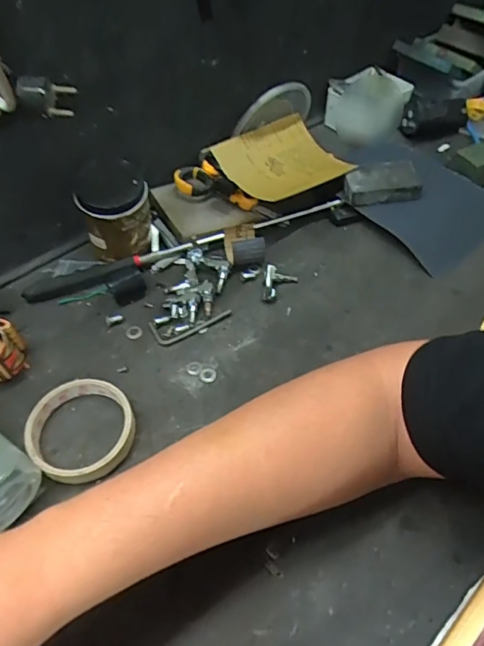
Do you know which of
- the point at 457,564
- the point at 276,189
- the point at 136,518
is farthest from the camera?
the point at 276,189

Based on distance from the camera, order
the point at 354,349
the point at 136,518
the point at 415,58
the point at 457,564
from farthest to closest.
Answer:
the point at 415,58 > the point at 354,349 > the point at 457,564 > the point at 136,518

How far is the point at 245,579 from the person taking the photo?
1.177 ft

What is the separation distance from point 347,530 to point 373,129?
22.51 inches

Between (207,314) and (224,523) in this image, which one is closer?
(224,523)

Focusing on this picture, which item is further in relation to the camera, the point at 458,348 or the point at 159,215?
the point at 159,215

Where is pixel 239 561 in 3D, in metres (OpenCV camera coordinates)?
(-0.002, 0.176, 0.366)

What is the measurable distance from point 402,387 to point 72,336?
316mm

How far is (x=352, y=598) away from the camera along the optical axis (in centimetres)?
35.1

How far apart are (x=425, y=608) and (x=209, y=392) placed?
0.23m

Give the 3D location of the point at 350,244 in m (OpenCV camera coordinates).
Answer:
(0.123, -0.089, 0.554)

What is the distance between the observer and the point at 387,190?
1.815 feet

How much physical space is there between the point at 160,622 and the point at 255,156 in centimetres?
46.5

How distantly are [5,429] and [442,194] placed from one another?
1.704ft

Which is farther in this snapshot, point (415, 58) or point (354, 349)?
point (415, 58)

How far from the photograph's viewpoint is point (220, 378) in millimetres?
455

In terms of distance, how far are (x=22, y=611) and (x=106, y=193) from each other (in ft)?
1.14

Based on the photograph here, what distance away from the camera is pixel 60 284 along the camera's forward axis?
19.82 inches

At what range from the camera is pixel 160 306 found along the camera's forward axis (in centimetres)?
50.3

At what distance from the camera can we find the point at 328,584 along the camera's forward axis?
0.35 meters

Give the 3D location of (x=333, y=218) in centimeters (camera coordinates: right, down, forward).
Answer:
(10.7, -12.3, 57.1)

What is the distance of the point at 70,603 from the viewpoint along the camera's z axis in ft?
0.85

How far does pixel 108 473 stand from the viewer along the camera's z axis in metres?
0.40
